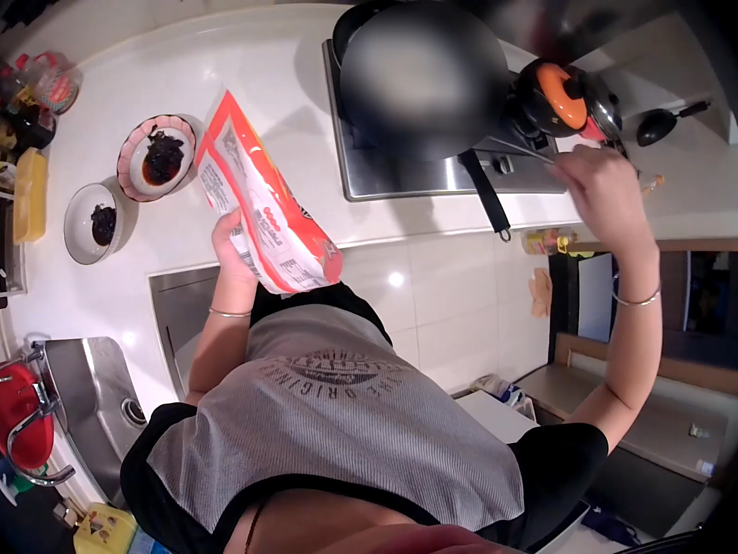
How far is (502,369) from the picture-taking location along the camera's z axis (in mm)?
1758

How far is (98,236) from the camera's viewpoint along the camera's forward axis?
35.5 centimetres

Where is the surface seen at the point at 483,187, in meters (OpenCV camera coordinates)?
(0.183, -0.140, 0.409)

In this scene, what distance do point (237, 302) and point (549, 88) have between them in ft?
2.606

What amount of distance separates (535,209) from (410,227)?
417mm

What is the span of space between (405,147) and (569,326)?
2.239 metres

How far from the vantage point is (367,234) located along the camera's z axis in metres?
0.547

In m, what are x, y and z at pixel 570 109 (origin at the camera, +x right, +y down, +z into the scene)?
(0.529, -0.418, 0.494)

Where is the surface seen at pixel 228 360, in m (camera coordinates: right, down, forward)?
(-0.189, 0.115, 0.342)

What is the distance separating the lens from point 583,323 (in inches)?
86.10

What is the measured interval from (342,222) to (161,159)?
0.382 m

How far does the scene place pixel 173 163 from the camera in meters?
0.411

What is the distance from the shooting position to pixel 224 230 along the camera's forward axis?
29.6cm

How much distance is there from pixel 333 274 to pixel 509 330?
69.68 inches

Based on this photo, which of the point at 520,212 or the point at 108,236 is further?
the point at 520,212

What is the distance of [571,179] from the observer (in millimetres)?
204

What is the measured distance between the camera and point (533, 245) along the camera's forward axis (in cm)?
169.7

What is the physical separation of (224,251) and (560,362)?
251.2 cm

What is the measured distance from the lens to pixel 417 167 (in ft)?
2.333
